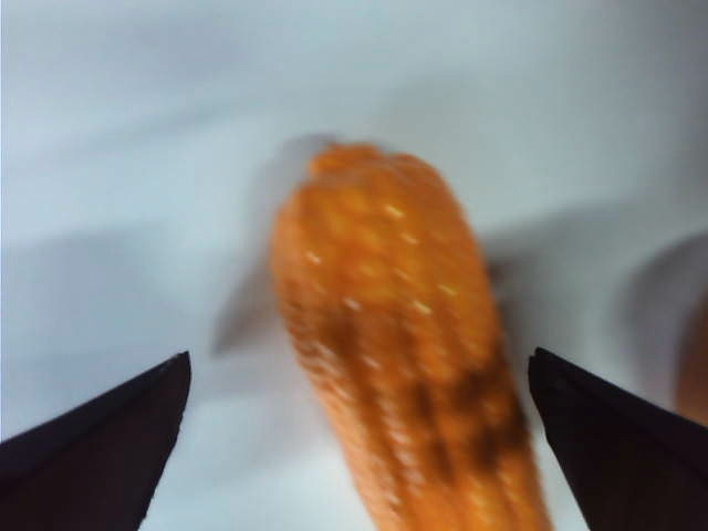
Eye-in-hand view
Farther one, the point at (449, 480) or the point at (170, 129)?
=> Out of the point at (449, 480) and the point at (170, 129), the one further from the camera is the point at (170, 129).
Farther one, the point at (268, 298) or the point at (412, 186)?
=> Out of the point at (268, 298) and the point at (412, 186), the one further from the camera is the point at (268, 298).
Farther one, the point at (529, 196) or the point at (691, 456)?
=> Out of the point at (529, 196) and the point at (691, 456), the one further from the camera is the point at (529, 196).
please estimate depth for the point at (587, 374)
I need it in centimeters. Roughly is fine.
=> Measured from the camera, the point at (587, 374) is 11 centimeters away.
